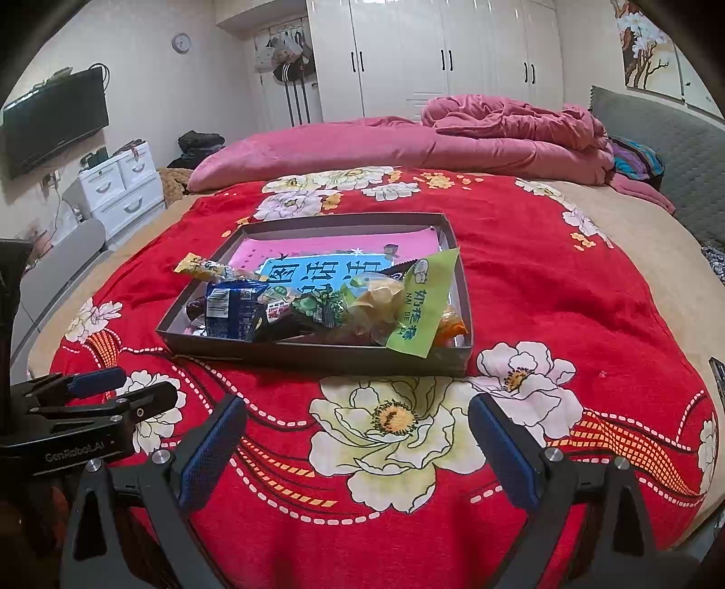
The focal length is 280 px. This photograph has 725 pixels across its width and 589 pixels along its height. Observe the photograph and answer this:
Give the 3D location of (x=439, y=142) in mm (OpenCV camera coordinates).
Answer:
(208, -454, 596)

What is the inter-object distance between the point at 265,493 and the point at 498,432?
0.492 feet

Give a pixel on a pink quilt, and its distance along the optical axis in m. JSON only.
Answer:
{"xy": [408, 145], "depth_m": 0.612}

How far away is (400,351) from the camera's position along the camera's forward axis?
0.182m

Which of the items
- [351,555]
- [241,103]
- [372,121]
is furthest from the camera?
[241,103]

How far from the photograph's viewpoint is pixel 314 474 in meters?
0.158

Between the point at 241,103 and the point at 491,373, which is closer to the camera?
the point at 491,373

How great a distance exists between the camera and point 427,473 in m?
0.149

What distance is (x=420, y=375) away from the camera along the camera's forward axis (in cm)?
20.9

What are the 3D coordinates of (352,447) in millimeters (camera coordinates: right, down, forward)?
(-4, 87, 172)

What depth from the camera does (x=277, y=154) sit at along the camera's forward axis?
0.648 metres

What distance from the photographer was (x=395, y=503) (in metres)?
0.138

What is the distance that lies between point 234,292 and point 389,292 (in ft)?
0.450

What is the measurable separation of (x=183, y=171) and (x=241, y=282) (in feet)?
6.099

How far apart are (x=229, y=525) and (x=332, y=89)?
291.2cm

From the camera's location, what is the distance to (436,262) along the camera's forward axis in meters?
0.184

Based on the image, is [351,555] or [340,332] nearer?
[351,555]

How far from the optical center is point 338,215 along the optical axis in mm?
369
